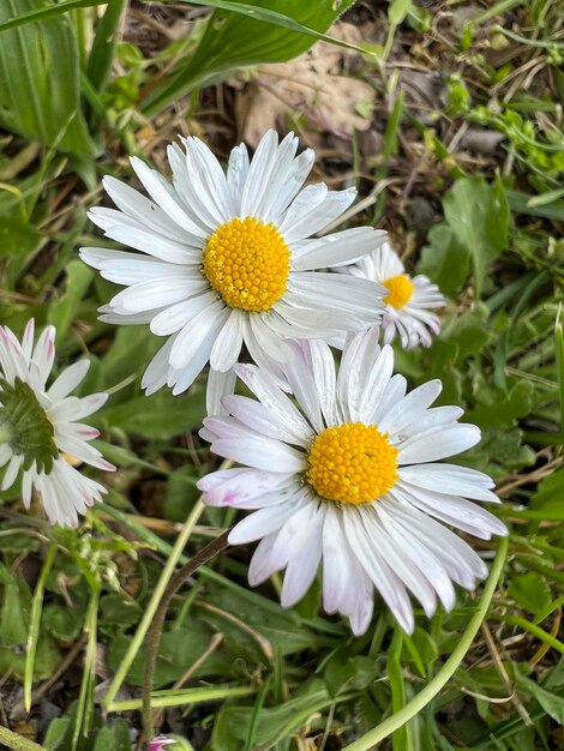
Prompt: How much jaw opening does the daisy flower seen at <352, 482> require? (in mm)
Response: Maybe 24 mm.

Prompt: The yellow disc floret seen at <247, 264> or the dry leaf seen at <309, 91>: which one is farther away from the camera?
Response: It would be the dry leaf.

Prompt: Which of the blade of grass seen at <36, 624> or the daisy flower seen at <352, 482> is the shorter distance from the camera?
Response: The daisy flower sits closer.

